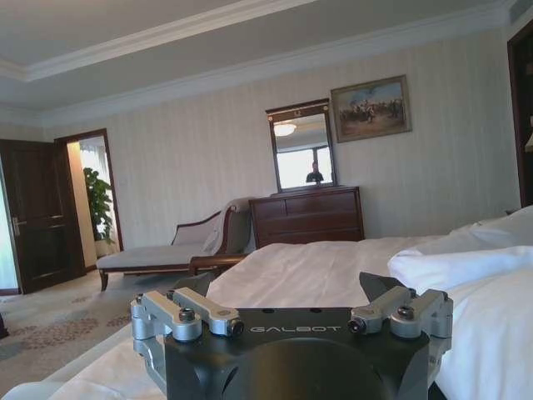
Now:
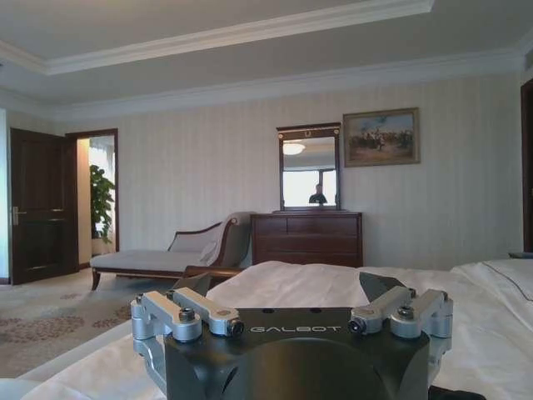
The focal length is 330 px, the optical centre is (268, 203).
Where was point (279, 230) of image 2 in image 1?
[279, 212]
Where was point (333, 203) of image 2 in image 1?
[330, 180]
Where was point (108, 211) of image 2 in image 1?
[108, 212]
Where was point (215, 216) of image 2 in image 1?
[214, 205]
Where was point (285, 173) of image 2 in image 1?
[279, 155]
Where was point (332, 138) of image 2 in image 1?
[322, 115]
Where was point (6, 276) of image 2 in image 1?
[15, 286]
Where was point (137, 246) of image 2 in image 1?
[141, 243]
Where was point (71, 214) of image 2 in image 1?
[71, 219]
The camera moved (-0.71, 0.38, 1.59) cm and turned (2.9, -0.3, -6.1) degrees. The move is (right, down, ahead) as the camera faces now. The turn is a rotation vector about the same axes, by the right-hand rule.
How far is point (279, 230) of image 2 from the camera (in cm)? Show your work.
In image 1: (279, 212)
Lens distortion: small
With the camera's turn undone = (279, 212) rotated by (-2.9, 0.3, 6.1) degrees = (279, 230)
Disparity in x = 279 - 279 = 0 px, too small to triangulate
Estimated depth ≈ 341.4 cm
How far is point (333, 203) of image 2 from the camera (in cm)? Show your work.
In image 1: (330, 180)
Lens distortion: small
With the camera's turn undone = (330, 180) rotated by (-2.9, 0.3, 6.1) degrees = (333, 203)
Disparity in x = 333 - 333 = 0 px, too small to triangulate
Estimated depth ≈ 368.0 cm
